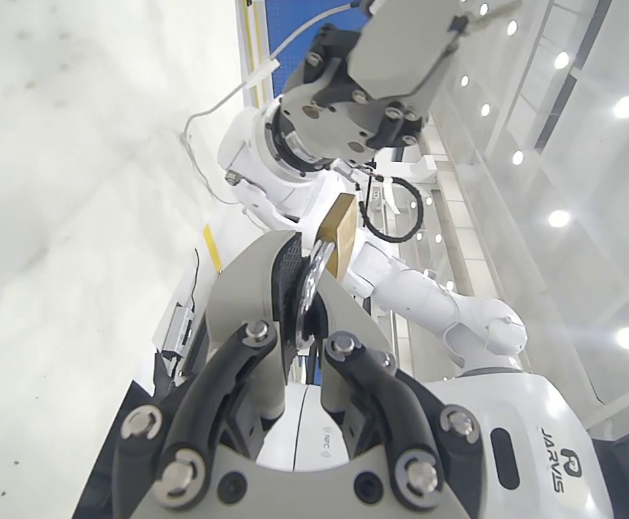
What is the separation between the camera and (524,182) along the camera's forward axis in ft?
23.419

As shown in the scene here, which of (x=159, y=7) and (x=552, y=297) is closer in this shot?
(x=159, y=7)

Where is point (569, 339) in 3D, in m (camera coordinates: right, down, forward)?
(4.432, 1.389, 5.517)

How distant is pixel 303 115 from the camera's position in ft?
0.698

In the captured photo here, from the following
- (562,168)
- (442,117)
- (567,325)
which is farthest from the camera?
(442,117)

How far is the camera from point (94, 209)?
234 millimetres

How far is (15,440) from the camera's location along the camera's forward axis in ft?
0.593

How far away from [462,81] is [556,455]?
10.638 meters

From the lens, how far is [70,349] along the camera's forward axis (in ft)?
0.733

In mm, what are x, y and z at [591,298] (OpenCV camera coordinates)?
(4734, 660, 5420)

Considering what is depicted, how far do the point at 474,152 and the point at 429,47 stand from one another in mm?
9507

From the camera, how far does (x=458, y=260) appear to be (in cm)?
735.2

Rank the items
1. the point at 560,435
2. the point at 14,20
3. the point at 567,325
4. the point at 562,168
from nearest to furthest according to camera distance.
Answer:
the point at 14,20, the point at 560,435, the point at 567,325, the point at 562,168

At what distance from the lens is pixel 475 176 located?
8.090 metres

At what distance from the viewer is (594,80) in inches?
226.63

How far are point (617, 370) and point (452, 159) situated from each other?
6.322 meters

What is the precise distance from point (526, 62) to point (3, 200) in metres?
9.336

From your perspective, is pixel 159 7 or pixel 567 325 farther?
pixel 567 325

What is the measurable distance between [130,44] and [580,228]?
7621mm

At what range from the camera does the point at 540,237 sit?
655.5cm

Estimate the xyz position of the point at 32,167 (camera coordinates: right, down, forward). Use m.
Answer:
(-0.163, -0.053, 0.177)

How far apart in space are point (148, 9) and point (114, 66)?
0.252 ft
